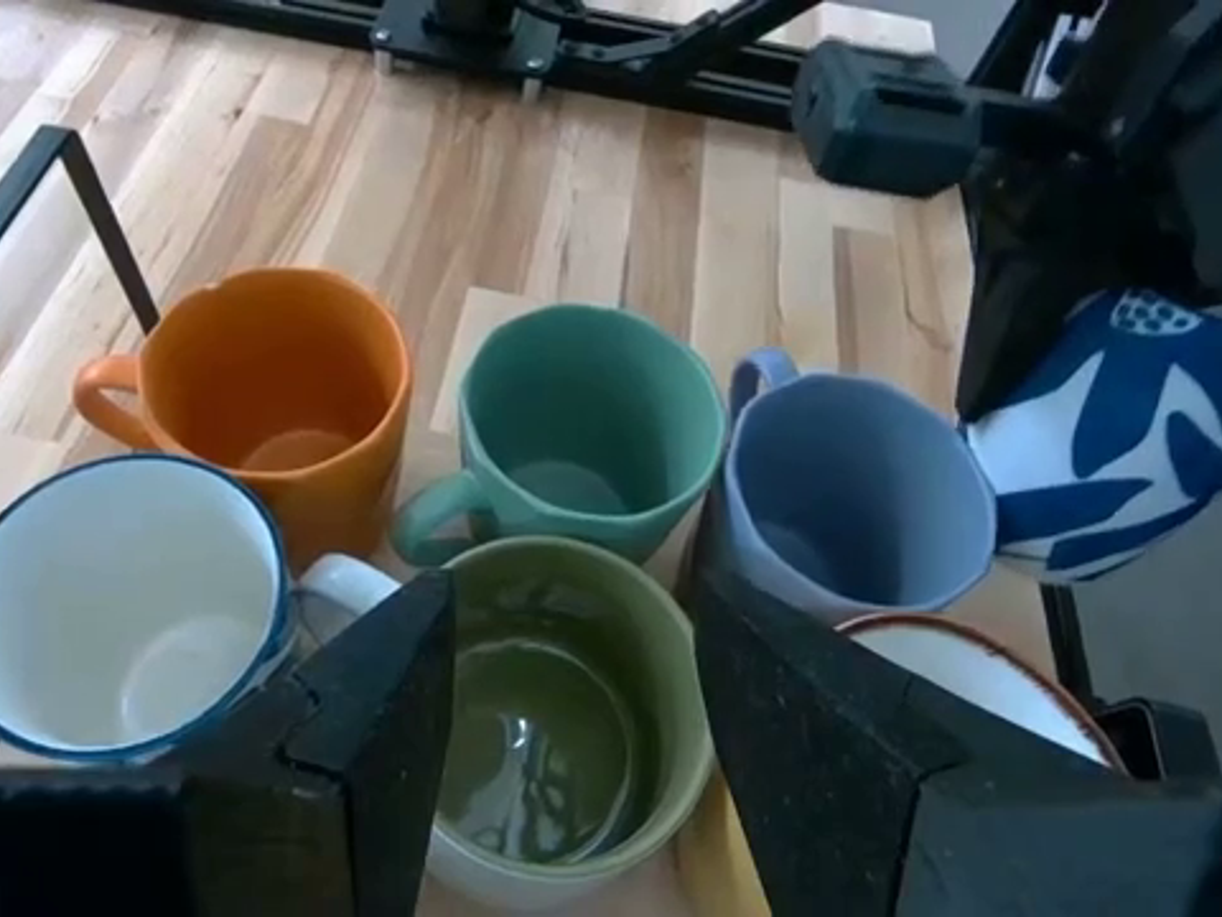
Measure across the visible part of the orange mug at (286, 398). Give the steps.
True size ≈ 9.4 cm
Endpoints: (167, 313), (395, 476)
Size in the image = √((395 - 167)² + (476 - 313)²) = 280 px
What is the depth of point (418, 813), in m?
0.080
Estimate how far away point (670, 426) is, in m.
0.300
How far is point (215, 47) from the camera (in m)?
0.584
